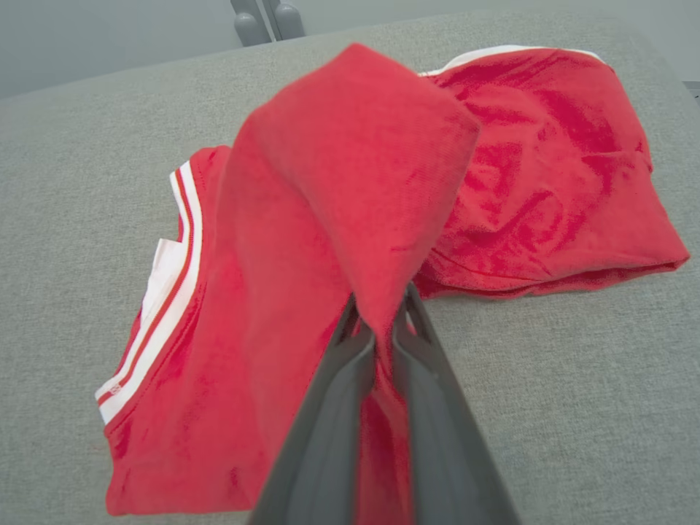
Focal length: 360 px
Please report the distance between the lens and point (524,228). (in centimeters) 17.9
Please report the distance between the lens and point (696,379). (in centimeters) 17.5
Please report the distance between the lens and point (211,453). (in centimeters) 17.4
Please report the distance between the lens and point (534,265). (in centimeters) 17.3
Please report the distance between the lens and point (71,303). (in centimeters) 23.9
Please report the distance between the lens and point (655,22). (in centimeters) 53.1
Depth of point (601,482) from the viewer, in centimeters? 16.4
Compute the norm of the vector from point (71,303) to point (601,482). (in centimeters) 32.1
